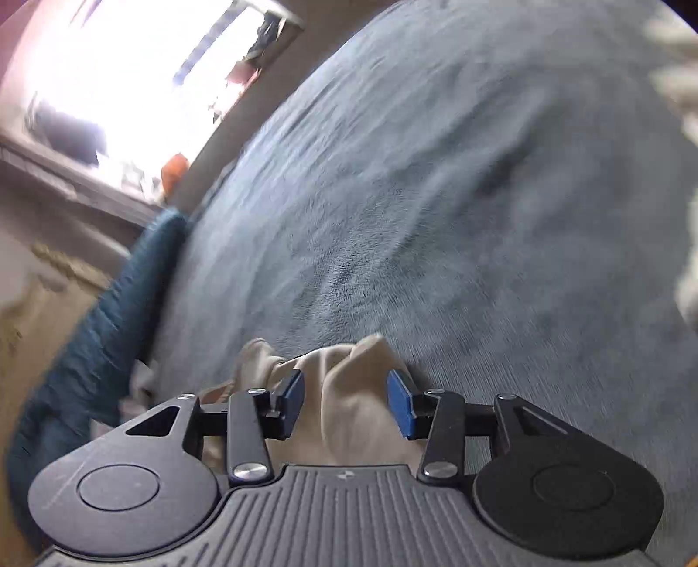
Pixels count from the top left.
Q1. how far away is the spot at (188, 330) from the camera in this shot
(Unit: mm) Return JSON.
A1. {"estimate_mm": 673}

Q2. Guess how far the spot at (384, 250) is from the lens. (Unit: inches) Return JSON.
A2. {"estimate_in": 12.1}

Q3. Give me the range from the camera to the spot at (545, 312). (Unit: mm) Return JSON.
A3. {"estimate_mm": 174}

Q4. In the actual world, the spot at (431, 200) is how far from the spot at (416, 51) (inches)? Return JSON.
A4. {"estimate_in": 15.5}

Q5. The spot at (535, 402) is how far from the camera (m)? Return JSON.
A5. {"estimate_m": 0.158}

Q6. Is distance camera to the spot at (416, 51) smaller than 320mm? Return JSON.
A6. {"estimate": false}

